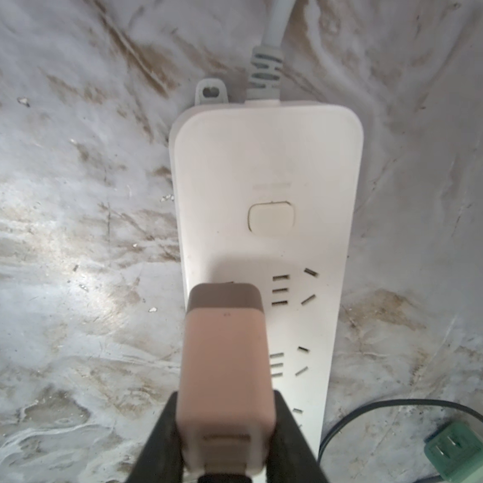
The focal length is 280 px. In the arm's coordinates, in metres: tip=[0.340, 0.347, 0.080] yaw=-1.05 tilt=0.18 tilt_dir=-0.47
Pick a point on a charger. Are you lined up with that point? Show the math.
Charger: at (224, 344)
Where the gripper would land: (209, 297)
Error right in the picture ≈ -0.003 m
Error up in the picture ≈ 0.029 m (measured parallel to the ground, though from here the point appears below the landing spot)
Picture right, in the arm's axes = (cos(yaw), sin(yaw)) = (cos(-1.05), sin(-1.05)) = (0.498, -0.867)
Picture up, in the arm's axes = (-sin(yaw), cos(yaw)) = (0.867, 0.498)
Move = error right * picture right + error up * picture up = -0.003 * (0.498, -0.867) + 0.029 * (0.867, 0.498) = (0.024, 0.017) m
New position = tip + move = (0.340, 0.347) + (0.024, 0.017) = (0.364, 0.364) m
Distance to move = sqrt(0.024^2 + 0.017^2) = 0.029 m
Lined up (within 0.02 m)? 0.029 >= 0.02, so no
